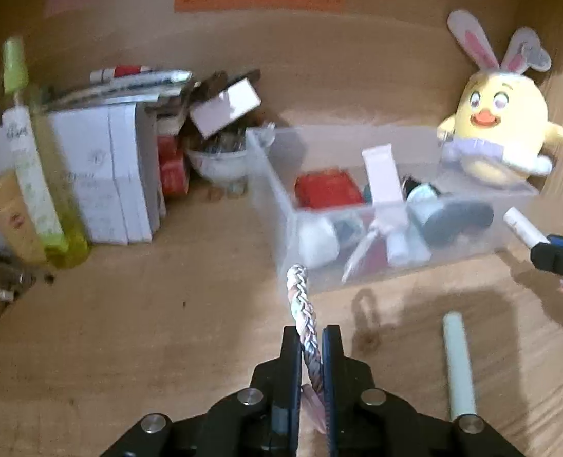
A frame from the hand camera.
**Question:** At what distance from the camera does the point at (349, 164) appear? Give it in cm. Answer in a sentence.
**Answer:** The distance between the lens and the point at (349, 164) is 34.9 centimetres.

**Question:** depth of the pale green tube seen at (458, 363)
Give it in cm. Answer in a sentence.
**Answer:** The range from the camera to the pale green tube seen at (458, 363) is 16.1 centimetres.

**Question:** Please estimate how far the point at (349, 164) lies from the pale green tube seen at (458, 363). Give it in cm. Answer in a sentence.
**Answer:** The Euclidean distance from the point at (349, 164) to the pale green tube seen at (458, 363) measures 24.8 centimetres.

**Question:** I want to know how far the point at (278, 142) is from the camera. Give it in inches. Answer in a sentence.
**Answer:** From where the picture was taken, the point at (278, 142) is about 12.4 inches away.

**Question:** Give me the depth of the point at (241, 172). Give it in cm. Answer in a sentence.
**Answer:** The point at (241, 172) lies at roughly 33.8 centimetres from the camera.

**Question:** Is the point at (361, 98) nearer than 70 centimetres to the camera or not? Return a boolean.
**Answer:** True

